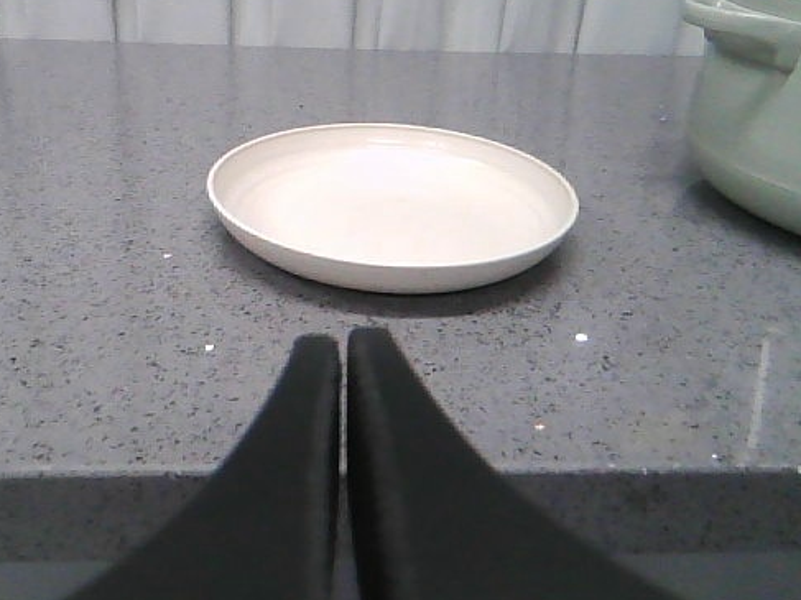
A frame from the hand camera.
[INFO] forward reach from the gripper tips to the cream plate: 12.8 inches.
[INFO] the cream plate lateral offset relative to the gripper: 1.4 inches right.
